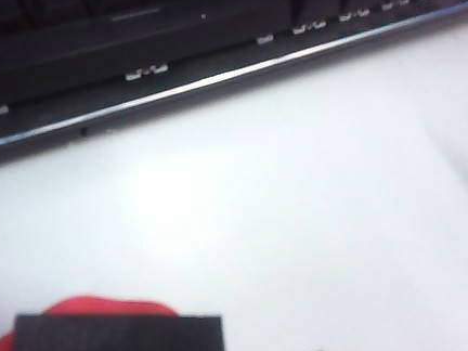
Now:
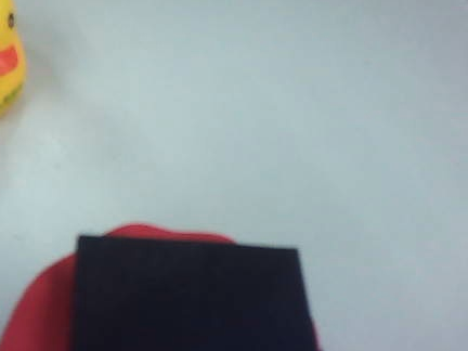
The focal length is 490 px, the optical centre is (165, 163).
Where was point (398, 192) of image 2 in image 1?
out of view
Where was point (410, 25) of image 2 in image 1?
out of view
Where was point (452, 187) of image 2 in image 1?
out of view
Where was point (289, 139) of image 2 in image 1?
out of view
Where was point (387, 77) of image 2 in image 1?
out of view
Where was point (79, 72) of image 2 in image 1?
out of view
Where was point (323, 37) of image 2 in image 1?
out of view
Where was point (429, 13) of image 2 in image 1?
out of view
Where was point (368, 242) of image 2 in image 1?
out of view
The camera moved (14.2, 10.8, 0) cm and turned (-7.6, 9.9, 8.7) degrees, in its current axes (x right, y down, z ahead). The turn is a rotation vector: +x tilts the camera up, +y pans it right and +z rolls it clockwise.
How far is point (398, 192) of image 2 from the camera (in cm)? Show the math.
In image 1: out of view, so can't triangulate
Estimated depth ≈ 15.2 cm
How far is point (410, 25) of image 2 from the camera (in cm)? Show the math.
In image 1: out of view, so can't triangulate
Estimated depth ≈ 19.6 cm
